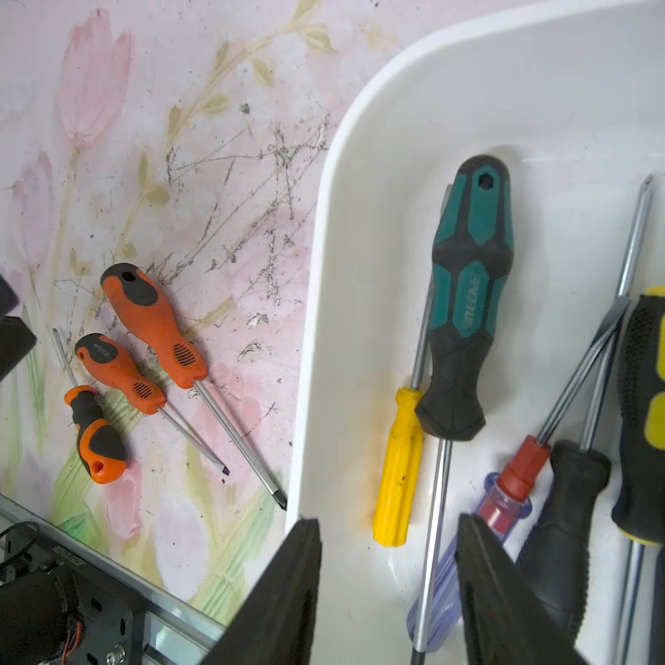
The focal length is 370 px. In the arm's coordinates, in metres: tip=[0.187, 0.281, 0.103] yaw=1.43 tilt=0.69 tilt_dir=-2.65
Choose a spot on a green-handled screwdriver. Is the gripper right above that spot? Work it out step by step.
Green-handled screwdriver: pixel (472, 239)
Going straight down, the gripper lands at: (470, 455)
Error right in the picture ~ 0.010 m
Error up in the picture ~ 0.085 m
Picture right, in the arm's axes = (cos(yaw), sin(yaw)) = (cos(1.43), sin(1.43)) = (0.140, 0.990)
Picture up, in the arm's axes = (-sin(yaw), cos(yaw)) = (-0.990, 0.140)
Move = error right * picture right + error up * picture up = 0.010 * (0.140, 0.990) + 0.085 * (-0.990, 0.140) = (-0.083, 0.022) m
Goal = tip + move = (0.187, 0.281) + (-0.083, 0.022) = (0.104, 0.303) m
Distance to move = sqrt((-0.083)**2 + 0.022**2) = 0.086 m
Lined up (within 0.02 m)? 0.086 >= 0.02, so no
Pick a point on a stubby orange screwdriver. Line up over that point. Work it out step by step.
Stubby orange screwdriver: pixel (107, 358)
Going straight down, the gripper lands at: (470, 455)
Error right in the picture ~ -0.262 m
Error up in the picture ~ 0.040 m
Picture right, in the arm's axes = (cos(yaw), sin(yaw)) = (cos(1.43), sin(1.43)) = (0.140, 0.990)
Picture up, in the arm's axes = (-sin(yaw), cos(yaw)) = (-0.990, 0.140)
Move = error right * picture right + error up * picture up = -0.262 * (0.140, 0.990) + 0.040 * (-0.990, 0.140) = (-0.076, -0.254) m
Goal = tip + move = (0.187, 0.281) + (-0.076, -0.254) = (0.111, 0.027) m
Distance to move = sqrt((-0.076)**2 + (-0.254)**2) = 0.265 m
Lined up to begin with (within 0.02 m)? 0.265 >= 0.02, so no
